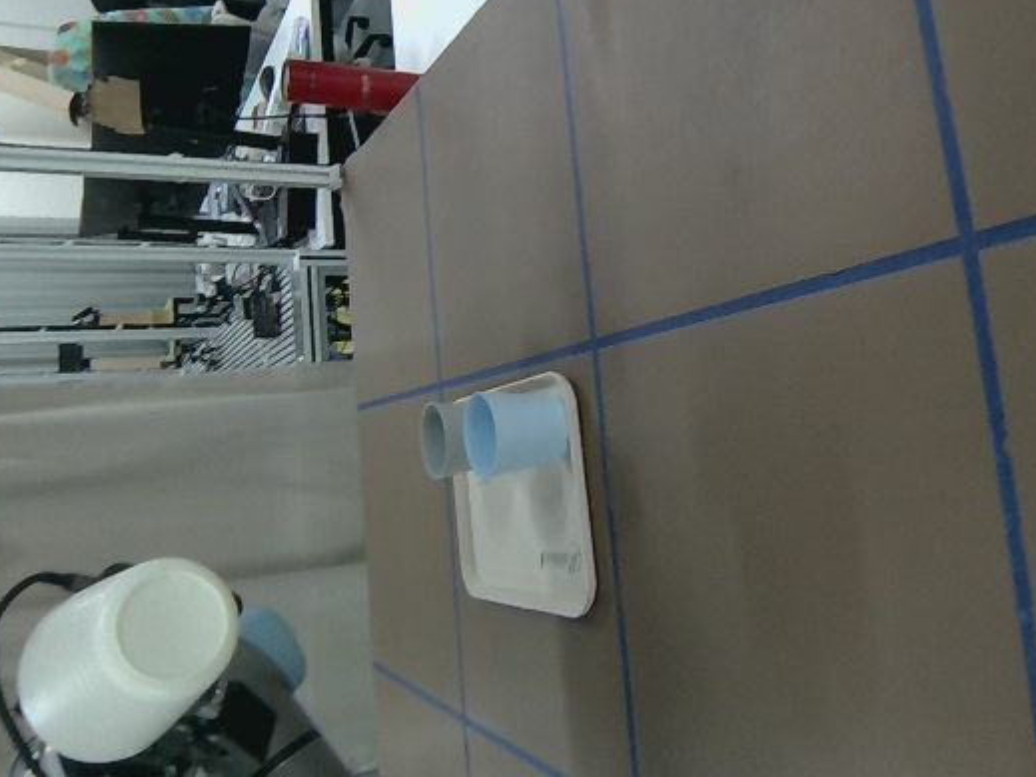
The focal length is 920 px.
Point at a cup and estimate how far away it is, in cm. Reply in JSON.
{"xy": [518, 428], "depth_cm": 79.4}
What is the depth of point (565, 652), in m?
0.864
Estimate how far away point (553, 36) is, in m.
0.867
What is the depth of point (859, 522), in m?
0.538
